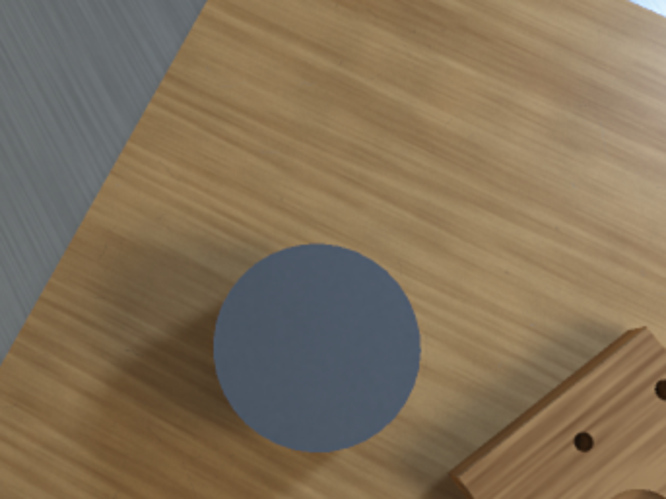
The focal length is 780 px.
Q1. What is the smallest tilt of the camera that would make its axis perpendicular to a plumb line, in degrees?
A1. about 79 deg

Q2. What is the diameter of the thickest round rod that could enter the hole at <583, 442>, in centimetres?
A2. about 0.6 cm

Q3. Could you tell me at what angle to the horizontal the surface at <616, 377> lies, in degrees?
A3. about 0 deg

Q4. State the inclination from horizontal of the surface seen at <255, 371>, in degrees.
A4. about 0 deg

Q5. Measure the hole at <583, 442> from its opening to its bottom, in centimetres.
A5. about 1.1 cm

